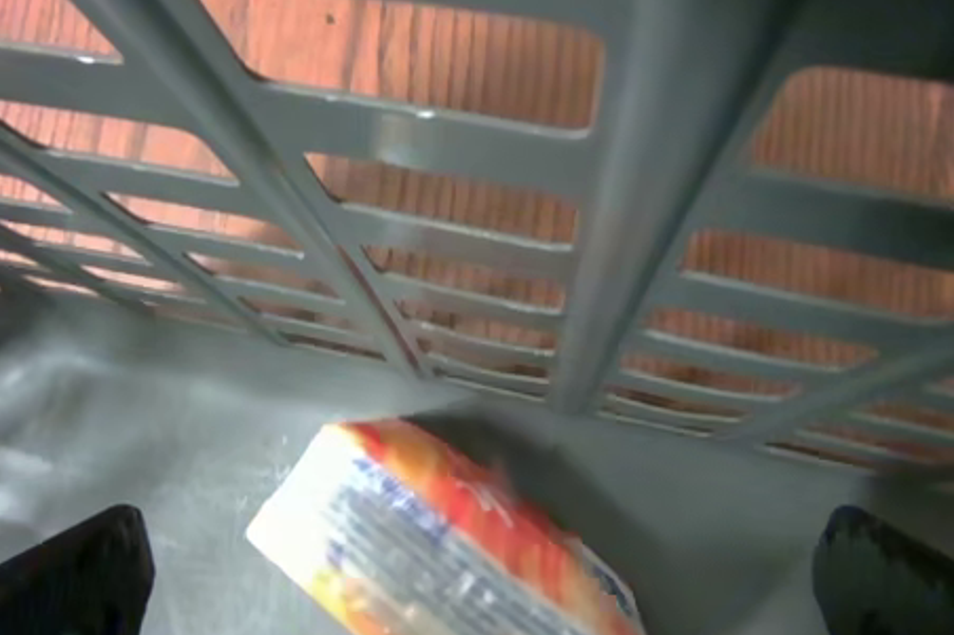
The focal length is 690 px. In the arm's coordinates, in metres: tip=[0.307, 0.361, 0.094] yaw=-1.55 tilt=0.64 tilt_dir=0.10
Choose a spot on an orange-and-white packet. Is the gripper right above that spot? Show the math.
Orange-and-white packet: pixel (440, 547)
Where the gripper would land: (492, 498)
Error right in the picture ≈ -0.008 m
Error up in the picture ≈ -0.008 m
Picture right, in the arm's axes = (cos(yaw), sin(yaw)) = (cos(-1.55), sin(-1.55)) = (0.021, -1.000)
Picture up, in the arm's axes = (-sin(yaw), cos(yaw)) = (1.000, 0.021)
Move = error right × picture right + error up × picture up = -0.008 × (0.021, -1.000) + (-0.008) × (1.000, 0.021) = (-0.008, 0.008) m
New position = tip + move = (0.307, 0.361) + (-0.008, 0.008) = (0.299, 0.369) m
Length of the move = √((-0.008)² + 0.008²) = 0.011 m
Lined up (within 0.02 m)? 0.011 < 0.02, so yes
